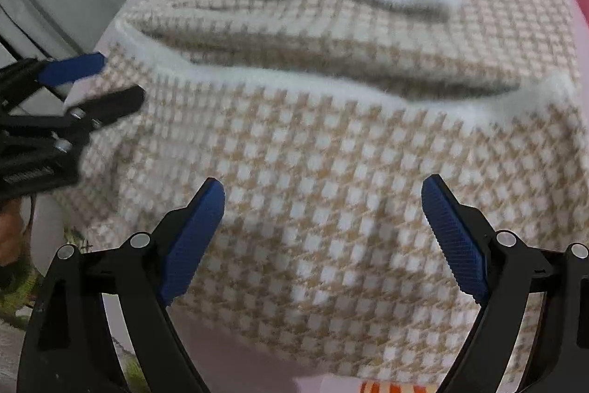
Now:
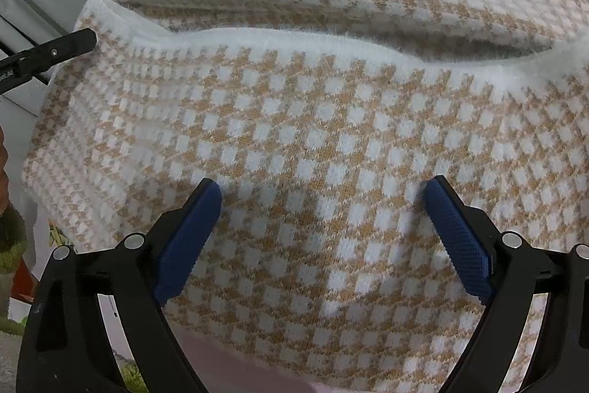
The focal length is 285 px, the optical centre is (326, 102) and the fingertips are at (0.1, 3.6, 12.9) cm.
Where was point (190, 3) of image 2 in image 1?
[211, 42]
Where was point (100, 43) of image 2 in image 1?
[124, 68]
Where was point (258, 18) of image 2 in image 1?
[270, 58]
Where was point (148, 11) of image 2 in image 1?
[170, 42]
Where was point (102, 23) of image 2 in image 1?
[127, 51]
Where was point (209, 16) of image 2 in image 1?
[228, 53]
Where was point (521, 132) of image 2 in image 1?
[488, 160]
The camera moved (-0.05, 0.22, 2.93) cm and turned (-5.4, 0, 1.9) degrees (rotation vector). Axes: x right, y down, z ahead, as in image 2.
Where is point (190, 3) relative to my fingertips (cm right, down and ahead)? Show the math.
Match in image 1: (211, 42)
Lens distortion: too large to triangulate
Estimated depth ≈ 14.9 cm
Right of the camera ≈ -8.1 cm
Down from the camera ≈ -5.9 cm
Offset = (right, down, depth) - fingertips = (-8.1, -5.9, 14.9) - (0.1, 3.6, 12.9) = (-8.2, -9.5, 2.0) cm
Between the fingers? no
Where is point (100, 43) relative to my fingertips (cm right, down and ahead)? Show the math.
Match in image 1: (124, 68)
Lens distortion: too large to triangulate
Estimated depth ≈ 15.8 cm
Right of the camera ≈ -16.8 cm
Down from the camera ≈ -4.4 cm
Offset = (right, down, depth) - fingertips = (-16.8, -4.4, 15.8) - (0.1, 3.6, 12.9) = (-16.9, -8.0, 2.9) cm
Between the fingers? no
